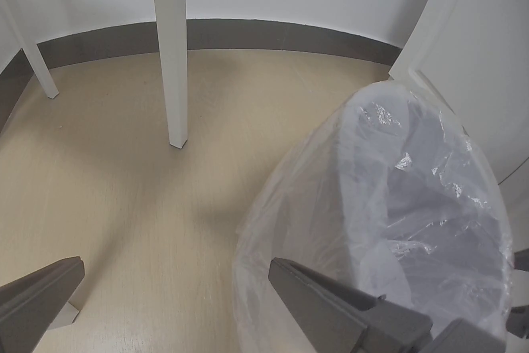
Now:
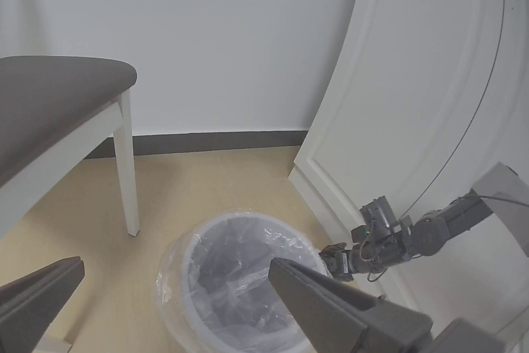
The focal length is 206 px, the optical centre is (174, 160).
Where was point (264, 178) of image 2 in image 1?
[350, 91]
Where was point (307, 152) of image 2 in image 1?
[410, 62]
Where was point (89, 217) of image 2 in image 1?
[115, 123]
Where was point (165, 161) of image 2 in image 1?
[220, 57]
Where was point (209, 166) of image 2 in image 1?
[280, 66]
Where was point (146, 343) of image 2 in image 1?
[192, 316]
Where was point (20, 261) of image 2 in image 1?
[21, 186]
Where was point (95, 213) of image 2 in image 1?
[124, 119]
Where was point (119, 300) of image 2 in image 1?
[153, 245]
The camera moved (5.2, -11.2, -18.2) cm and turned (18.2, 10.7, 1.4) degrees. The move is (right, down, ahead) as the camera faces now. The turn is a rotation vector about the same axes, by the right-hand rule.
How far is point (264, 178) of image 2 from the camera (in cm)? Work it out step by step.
Same point in image 1: (350, 91)
Lens distortion: too large to triangulate
Estimated depth ≈ 77.1 cm
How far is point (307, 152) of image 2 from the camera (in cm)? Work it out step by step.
Same point in image 1: (410, 62)
Lens distortion: too large to triangulate
Estimated depth ≈ 64.8 cm
